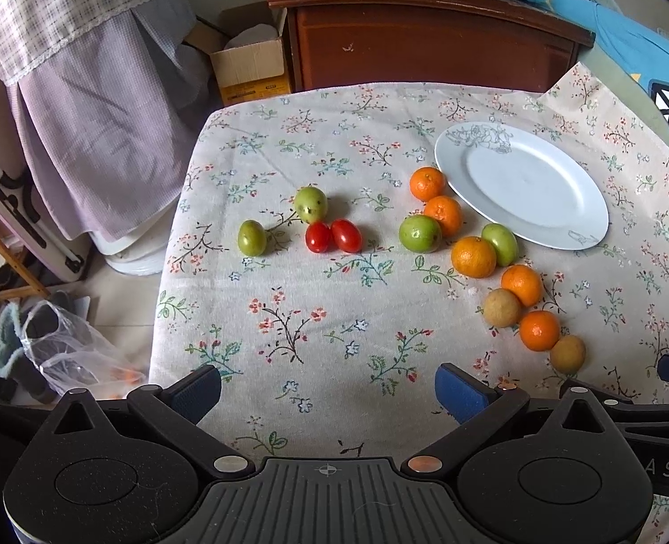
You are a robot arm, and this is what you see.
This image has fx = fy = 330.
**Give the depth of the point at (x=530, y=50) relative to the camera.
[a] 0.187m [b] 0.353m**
b

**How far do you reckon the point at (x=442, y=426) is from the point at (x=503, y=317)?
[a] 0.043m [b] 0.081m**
b

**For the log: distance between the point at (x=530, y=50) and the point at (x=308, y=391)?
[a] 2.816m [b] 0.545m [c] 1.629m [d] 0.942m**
b

